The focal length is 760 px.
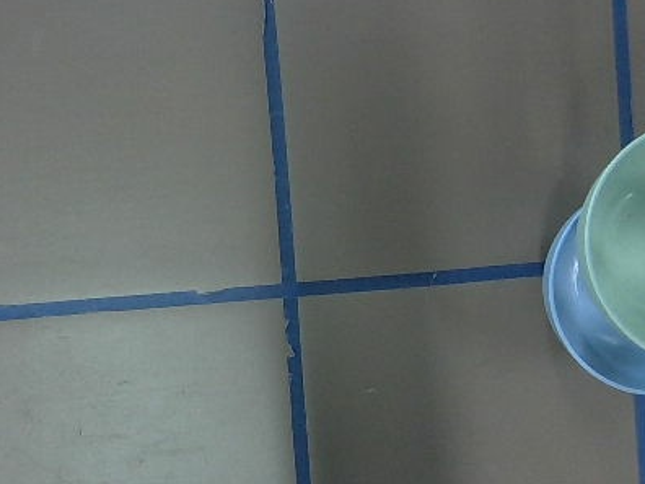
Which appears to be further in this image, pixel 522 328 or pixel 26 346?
pixel 522 328

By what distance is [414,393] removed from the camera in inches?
20.53

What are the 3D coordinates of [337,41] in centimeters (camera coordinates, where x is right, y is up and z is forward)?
(1.0, 13.5, 51.4)

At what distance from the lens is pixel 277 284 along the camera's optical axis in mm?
511

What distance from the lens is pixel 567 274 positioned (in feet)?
1.57

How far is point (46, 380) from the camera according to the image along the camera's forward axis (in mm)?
496

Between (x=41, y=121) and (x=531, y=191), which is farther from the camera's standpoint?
(x=531, y=191)

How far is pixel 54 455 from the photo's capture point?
0.50 metres

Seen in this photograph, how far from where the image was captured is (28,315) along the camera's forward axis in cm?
49.4

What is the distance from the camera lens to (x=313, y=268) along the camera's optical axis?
0.51 metres

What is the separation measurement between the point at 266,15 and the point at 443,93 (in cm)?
13.1

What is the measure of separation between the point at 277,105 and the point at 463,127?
0.416 ft

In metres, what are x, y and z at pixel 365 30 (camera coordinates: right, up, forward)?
(0.029, 0.143, 0.516)

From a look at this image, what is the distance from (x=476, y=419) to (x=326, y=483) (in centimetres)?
11.1

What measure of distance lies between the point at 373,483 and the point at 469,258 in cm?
16.7

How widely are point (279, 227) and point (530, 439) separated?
22.5 cm

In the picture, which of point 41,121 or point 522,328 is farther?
point 522,328

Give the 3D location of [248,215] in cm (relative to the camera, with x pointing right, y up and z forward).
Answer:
(-5.0, 1.8, 50.9)

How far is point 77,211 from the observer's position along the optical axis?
497 millimetres

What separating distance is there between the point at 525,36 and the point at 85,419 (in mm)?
395

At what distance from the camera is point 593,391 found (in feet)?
1.75
